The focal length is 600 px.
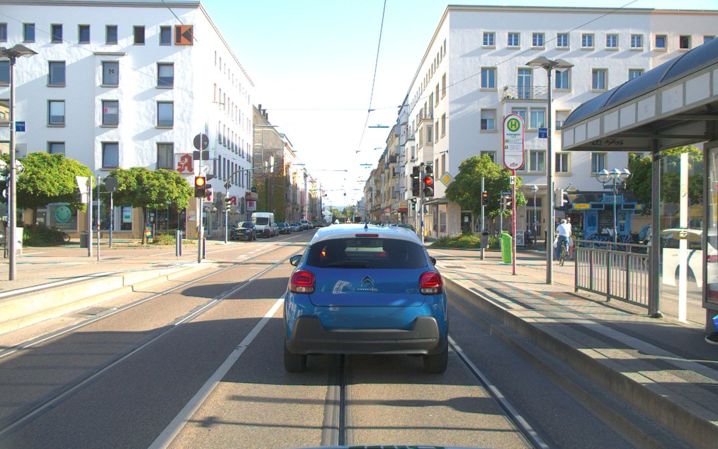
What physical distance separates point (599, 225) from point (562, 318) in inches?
1326

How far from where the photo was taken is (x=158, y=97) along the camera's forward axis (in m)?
47.7

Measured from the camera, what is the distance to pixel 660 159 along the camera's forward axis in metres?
8.39

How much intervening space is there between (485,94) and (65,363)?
45.2 m

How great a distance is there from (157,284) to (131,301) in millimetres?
2861

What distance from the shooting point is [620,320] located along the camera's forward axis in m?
7.67

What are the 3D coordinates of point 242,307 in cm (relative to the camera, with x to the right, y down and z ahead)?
(-223, 149, 1096)

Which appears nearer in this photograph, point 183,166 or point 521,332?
point 521,332

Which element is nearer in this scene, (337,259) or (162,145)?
(337,259)

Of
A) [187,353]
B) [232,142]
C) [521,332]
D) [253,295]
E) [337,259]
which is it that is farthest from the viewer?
[232,142]

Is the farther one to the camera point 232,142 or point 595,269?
point 232,142

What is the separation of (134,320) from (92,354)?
8.73 ft

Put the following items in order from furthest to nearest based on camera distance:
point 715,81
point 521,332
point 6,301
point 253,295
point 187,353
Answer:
point 253,295 → point 6,301 → point 521,332 → point 187,353 → point 715,81

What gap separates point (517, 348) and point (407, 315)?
7.17ft

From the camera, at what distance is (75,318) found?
9.69 meters

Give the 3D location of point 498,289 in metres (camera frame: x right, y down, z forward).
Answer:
(2.45, 1.19, 11.04)

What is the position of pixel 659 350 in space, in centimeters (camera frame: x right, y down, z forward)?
(283, 118, 579)

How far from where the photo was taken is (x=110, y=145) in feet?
158

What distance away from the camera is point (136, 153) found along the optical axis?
47652mm

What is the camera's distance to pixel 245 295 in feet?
42.0

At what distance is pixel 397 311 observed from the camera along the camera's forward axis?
229 inches

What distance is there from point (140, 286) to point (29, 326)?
15.8 feet

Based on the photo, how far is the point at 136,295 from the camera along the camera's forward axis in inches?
493
